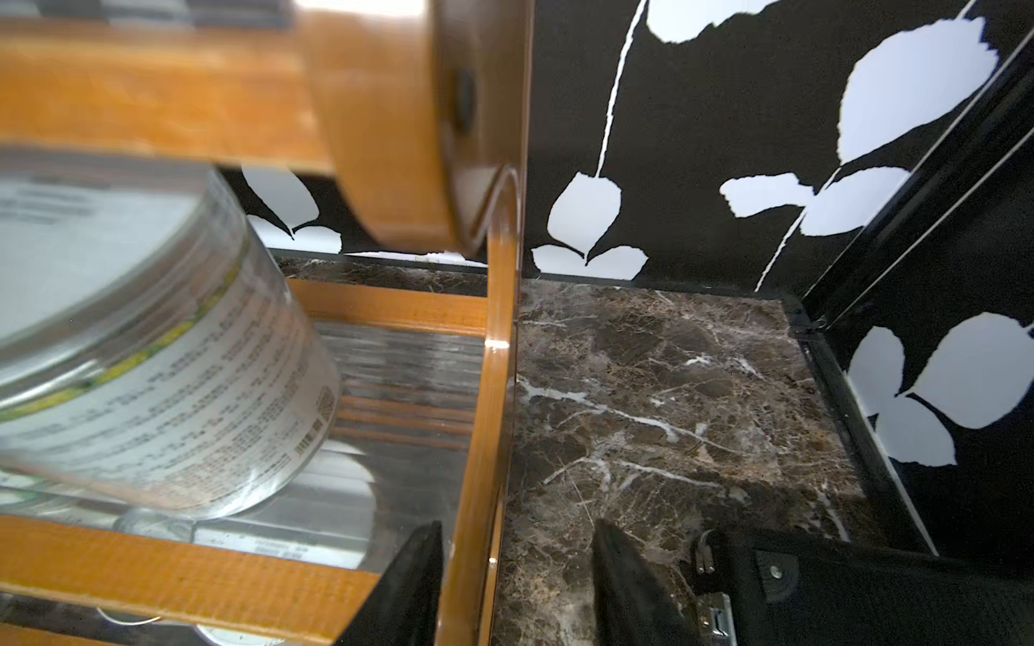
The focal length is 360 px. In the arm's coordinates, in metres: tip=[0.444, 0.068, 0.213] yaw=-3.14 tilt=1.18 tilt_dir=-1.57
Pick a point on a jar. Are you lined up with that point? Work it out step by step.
Jar: at (139, 347)
Going straight down, the gripper lands at: (510, 617)
Offset right in the picture ≈ -0.084 m
Offset up in the picture ≈ 0.025 m
Picture right, in the arm's axes = (cos(yaw), sin(yaw)) = (cos(-3.14), sin(-3.14)) = (-1.000, -0.002)
Picture up, in the arm's axes = (-sin(yaw), cos(yaw)) = (0.002, -1.000)
Move = offset right × picture right + offset up × picture up = -0.084 × (-1.000, -0.002) + 0.025 × (0.002, -1.000) = (0.084, -0.025) m
Target = tip + move = (0.444, 0.068) + (0.084, -0.025) = (0.528, 0.043) m
Length of the move = √(0.084² + (-0.025)²) = 0.088 m
Lined up (within 0.02 m)? 0.088 ≥ 0.02, so no
